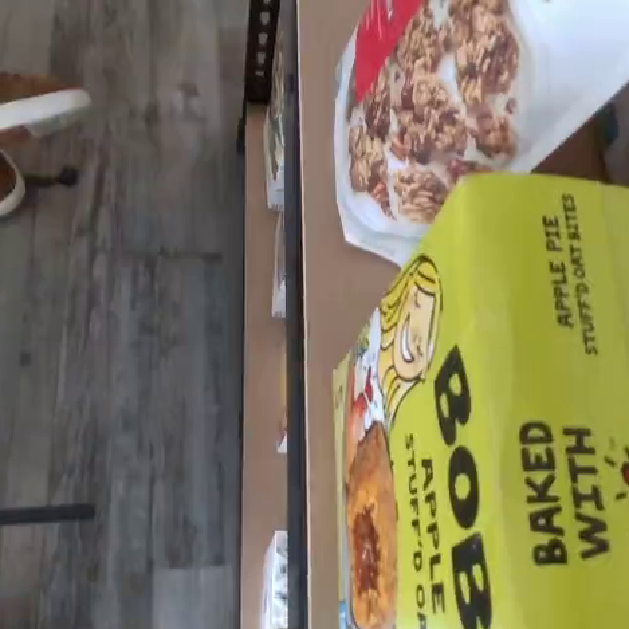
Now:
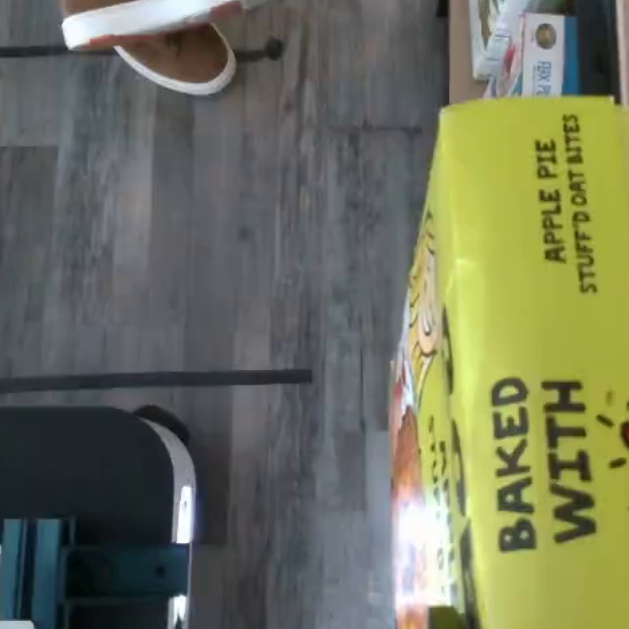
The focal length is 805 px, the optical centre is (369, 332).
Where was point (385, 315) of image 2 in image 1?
[179, 442]
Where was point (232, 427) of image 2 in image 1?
out of view
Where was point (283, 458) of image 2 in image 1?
[57, 605]
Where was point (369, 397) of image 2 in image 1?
[158, 531]
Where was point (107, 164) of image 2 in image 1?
out of view
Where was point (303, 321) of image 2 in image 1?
[88, 451]
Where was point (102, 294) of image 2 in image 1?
out of view
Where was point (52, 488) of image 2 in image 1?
out of view
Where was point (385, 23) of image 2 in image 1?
[185, 156]
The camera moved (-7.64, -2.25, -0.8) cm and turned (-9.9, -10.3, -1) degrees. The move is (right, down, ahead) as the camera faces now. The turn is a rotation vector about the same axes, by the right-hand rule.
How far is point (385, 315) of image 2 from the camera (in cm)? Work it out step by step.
Match in image 1: (179, 442)
Lens distortion: small
Corrected for the turn = (179, 442) rotated by (9.9, 10.3, 1) degrees = (328, 299)
Parallax in x = 328 - 385 = -57 px
Pixels from centre = 328 - 369 = -41 px
Depth = (focal length × move right - pixels from centre × move ahead) / parallax = (805 × (-7.64) - (-41) × (-0.8)) / (-57) = (-6150.2 - 32.8) / (-57) = -6183 / (-57) = 108.5 cm
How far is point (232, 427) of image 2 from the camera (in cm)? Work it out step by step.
Match in image 1: out of view, so can't triangulate
Depth ≈ 104.3 cm
